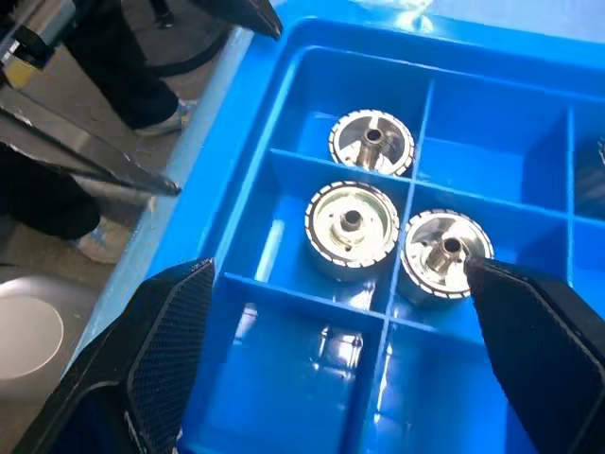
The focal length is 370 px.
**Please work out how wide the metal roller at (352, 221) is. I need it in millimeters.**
38 millimeters.

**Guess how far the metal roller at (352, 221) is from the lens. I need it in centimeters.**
14.8 centimeters.

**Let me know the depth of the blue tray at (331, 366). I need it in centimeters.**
15.3 centimeters.

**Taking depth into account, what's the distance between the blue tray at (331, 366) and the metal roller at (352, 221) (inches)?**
2.4 inches.

